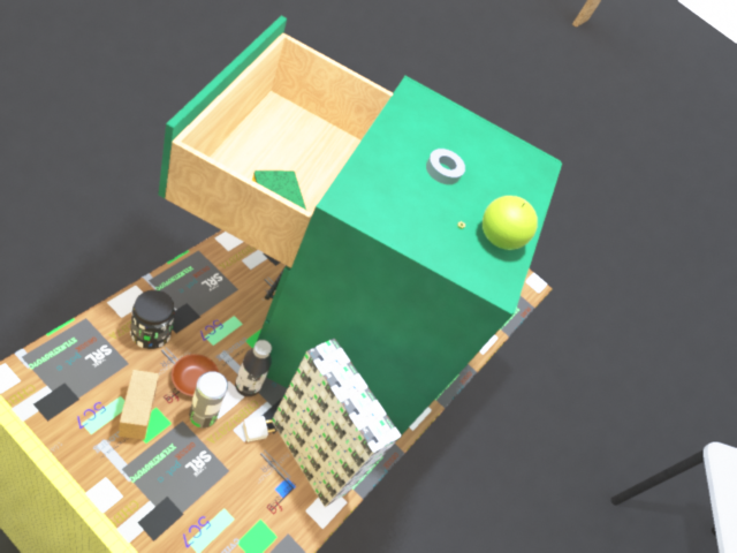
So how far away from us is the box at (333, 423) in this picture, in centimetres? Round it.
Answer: Seen from the camera, the box at (333, 423) lies at a depth of 108 centimeters.
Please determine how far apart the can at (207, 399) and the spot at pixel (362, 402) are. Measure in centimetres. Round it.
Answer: In the real scene, the can at (207, 399) and the spot at pixel (362, 402) are separated by 28 centimeters, point to point.
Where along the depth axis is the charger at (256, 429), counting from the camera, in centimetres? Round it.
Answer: The distance from the camera to the charger at (256, 429) is 124 centimeters.
